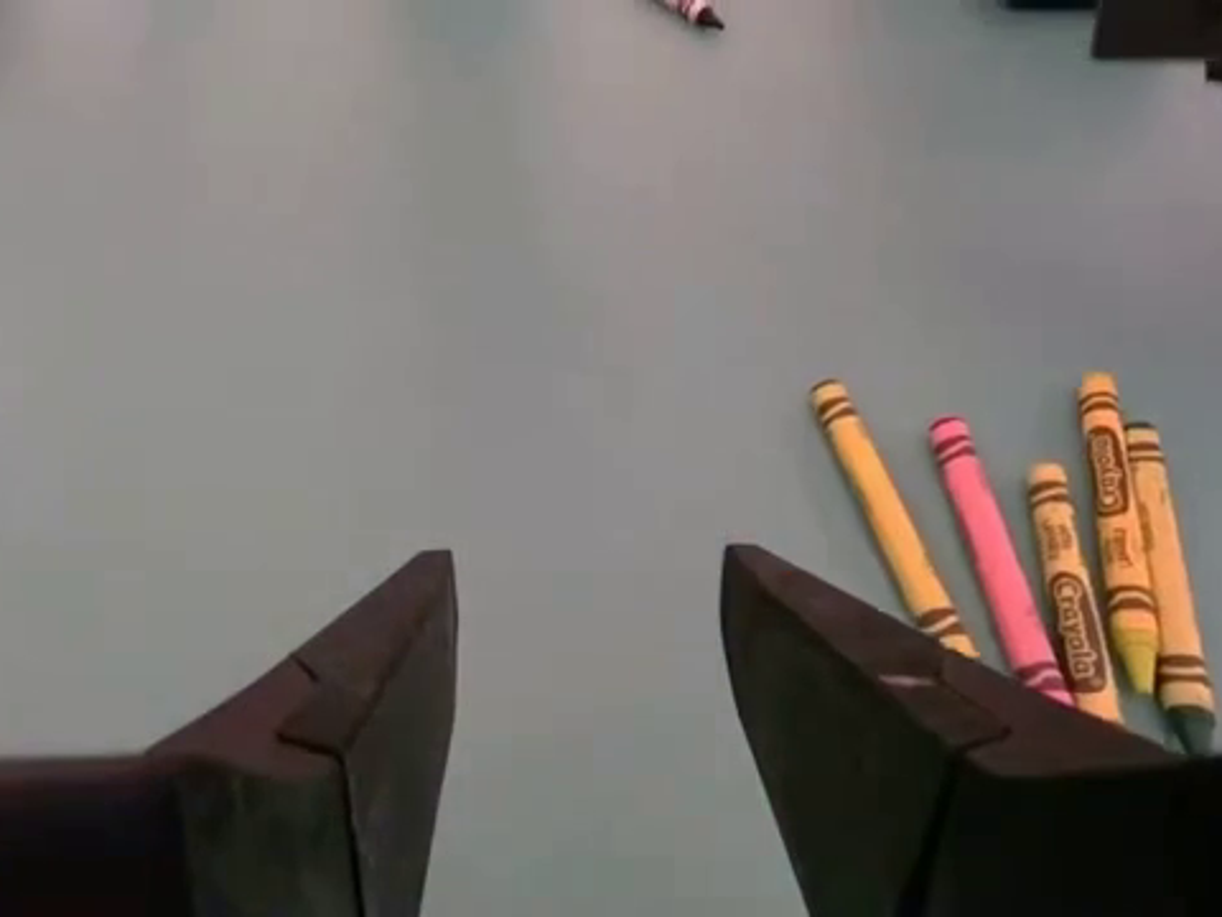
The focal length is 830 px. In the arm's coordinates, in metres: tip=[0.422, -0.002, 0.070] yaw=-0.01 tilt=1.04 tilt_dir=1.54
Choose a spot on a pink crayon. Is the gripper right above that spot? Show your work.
Pink crayon: at (1001, 574)
Going straight down, the gripper lands at: (550, 770)
Error right in the picture ≈ 0.104 m
Error up in the picture ≈ 0.043 m
Picture right, in the arm's axes = (cos(yaw), sin(yaw)) = (cos(-0.01), sin(-0.01)) = (1.000, -0.010)
Picture up, in the arm's axes = (-sin(yaw), cos(yaw)) = (0.010, 1.000)
Move = error right * picture right + error up * picture up = 0.104 * (1.000, -0.010) + 0.043 * (0.010, 1.000) = (0.104, 0.042) m
Goal = tip + move = (0.422, -0.002) + (0.104, 0.042) = (0.526, 0.040) m
Distance to move = sqrt(0.104^2 + 0.042^2) = 0.112 m
Lined up (within 0.02 m)? 0.112 >= 0.02, so no
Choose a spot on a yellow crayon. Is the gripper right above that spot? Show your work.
Yellow crayon: at (922, 587)
Going straight down, the gripper lands at: (550, 770)
Error right in the picture ≈ 0.084 m
Error up in the picture ≈ 0.039 m
Picture right, in the arm's axes = (cos(yaw), sin(yaw)) = (cos(-0.01), sin(-0.01)) = (1.000, -0.010)
Picture up, in the arm's axes = (-sin(yaw), cos(yaw)) = (0.010, 1.000)
Move = error right * picture right + error up * picture up = 0.084 * (1.000, -0.010) + 0.039 * (0.010, 1.000) = (0.084, 0.038) m
Goal = tip + move = (0.422, -0.002) + (0.084, 0.038) = (0.506, 0.036) m
Distance to move = sqrt(0.084^2 + 0.038^2) = 0.092 m
Lined up (within 0.02 m)? 0.092 >= 0.02, so no
